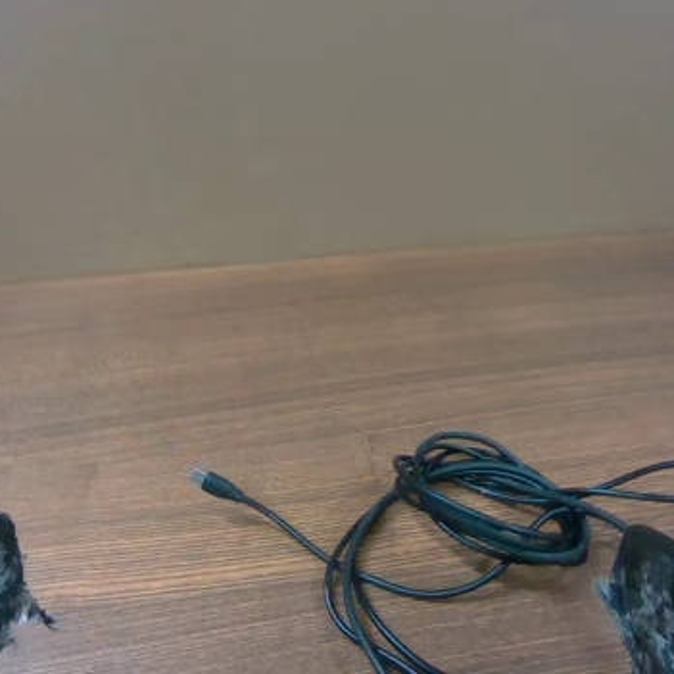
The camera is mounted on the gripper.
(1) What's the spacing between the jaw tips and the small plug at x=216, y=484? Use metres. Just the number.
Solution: 0.249
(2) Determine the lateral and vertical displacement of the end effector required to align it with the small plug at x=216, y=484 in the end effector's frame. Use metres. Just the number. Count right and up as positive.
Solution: -0.058, -0.148
